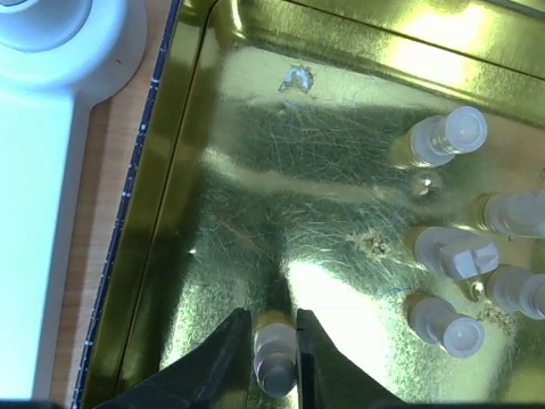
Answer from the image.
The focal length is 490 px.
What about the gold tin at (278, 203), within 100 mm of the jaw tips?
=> yep
